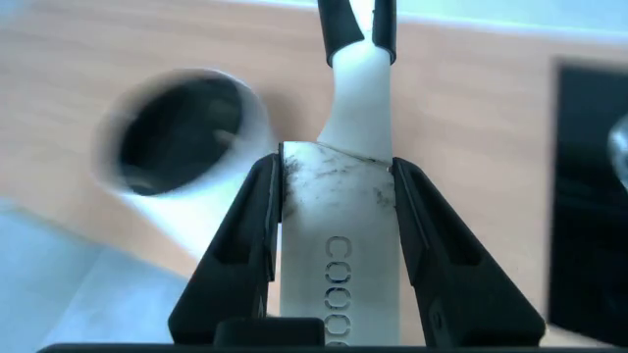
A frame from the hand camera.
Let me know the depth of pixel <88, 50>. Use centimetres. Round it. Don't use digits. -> eighty-one centimetres
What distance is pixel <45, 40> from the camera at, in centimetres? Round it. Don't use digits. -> eighty-seven centimetres
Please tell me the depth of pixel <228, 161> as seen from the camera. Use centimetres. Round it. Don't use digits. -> thirty centimetres
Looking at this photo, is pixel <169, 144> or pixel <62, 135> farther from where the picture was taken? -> pixel <62, 135>
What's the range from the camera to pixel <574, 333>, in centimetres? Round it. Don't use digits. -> thirty-six centimetres
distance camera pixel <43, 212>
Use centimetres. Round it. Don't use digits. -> fifty-four centimetres
